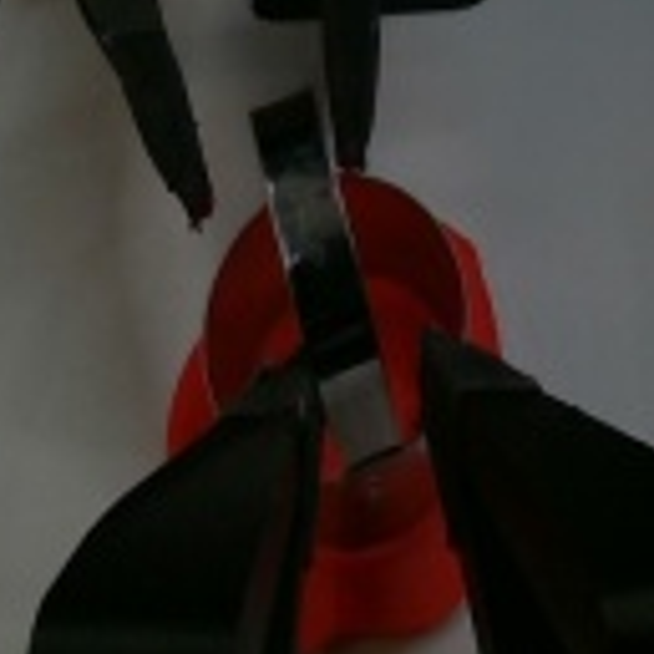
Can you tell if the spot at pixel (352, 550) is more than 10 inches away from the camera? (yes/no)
No.
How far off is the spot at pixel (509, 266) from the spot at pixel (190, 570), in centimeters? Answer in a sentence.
The spot at pixel (190, 570) and the spot at pixel (509, 266) sit about 15.6 centimeters from each other.
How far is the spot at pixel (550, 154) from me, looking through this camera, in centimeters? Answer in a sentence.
Relative to the camera, the spot at pixel (550, 154) sits at a depth of 23.2 centimeters.
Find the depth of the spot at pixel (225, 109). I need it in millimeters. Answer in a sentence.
Seen from the camera, the spot at pixel (225, 109) lies at a depth of 257 millimeters.
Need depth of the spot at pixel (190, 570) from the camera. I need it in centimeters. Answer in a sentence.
The camera is separated from the spot at pixel (190, 570) by 7.9 centimeters.
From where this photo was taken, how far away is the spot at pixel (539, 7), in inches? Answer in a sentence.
From the lens, the spot at pixel (539, 7) is about 10.1 inches away.
